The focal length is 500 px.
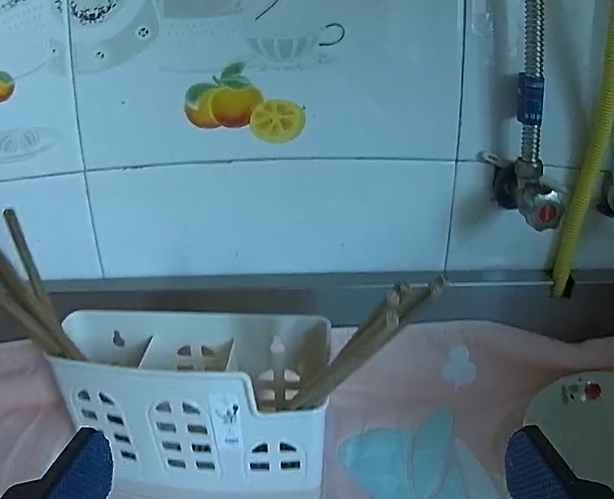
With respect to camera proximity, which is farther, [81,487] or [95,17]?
[95,17]

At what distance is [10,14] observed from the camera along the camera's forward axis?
1.157 ft

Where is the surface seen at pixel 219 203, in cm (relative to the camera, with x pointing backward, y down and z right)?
(-43.8, -4.1, -7.7)

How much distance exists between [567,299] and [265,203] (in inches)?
12.34

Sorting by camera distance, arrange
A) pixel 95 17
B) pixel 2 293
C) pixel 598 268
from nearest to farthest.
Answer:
pixel 2 293
pixel 95 17
pixel 598 268

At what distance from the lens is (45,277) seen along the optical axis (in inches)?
18.22

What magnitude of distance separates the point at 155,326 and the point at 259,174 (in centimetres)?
15.8

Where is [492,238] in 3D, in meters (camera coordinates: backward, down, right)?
(-0.458, -0.013, 0.177)

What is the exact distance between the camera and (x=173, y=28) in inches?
14.67

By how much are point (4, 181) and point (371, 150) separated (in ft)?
1.135

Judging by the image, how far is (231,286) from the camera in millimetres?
451

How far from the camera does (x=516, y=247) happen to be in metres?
0.463

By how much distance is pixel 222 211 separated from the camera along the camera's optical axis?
44.1 cm

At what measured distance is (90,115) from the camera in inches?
15.70

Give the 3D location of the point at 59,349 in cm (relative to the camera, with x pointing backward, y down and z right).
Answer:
(-30.1, 6.4, -16.6)

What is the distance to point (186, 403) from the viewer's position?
30.4cm

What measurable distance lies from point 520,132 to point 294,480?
350mm

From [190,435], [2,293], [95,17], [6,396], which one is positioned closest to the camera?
[2,293]

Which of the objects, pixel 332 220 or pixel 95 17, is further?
pixel 332 220

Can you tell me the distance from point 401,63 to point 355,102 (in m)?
0.051

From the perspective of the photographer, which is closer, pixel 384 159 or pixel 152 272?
pixel 384 159

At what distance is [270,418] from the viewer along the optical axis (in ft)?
1.021

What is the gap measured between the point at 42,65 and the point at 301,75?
0.746ft
